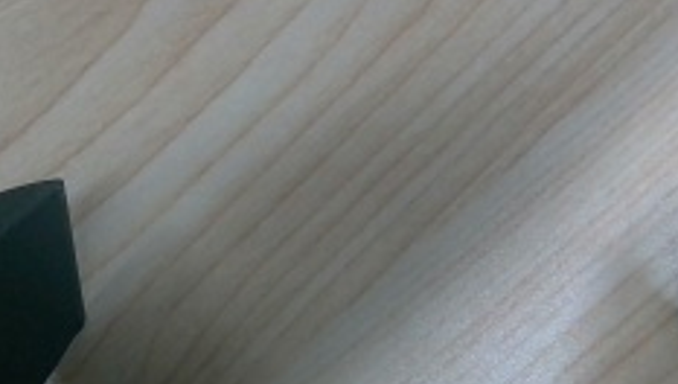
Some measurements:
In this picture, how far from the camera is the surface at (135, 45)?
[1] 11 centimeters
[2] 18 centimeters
[1] 11 centimeters
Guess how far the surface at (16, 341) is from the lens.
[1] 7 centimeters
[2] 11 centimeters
[1] 7 centimeters
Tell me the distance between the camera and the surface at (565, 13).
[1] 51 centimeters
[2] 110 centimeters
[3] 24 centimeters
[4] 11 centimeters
[4] 11 centimeters
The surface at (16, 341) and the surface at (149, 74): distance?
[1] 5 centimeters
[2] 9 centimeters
[1] 5 centimeters
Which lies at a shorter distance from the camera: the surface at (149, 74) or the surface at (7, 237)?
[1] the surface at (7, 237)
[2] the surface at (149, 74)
[1] the surface at (7, 237)
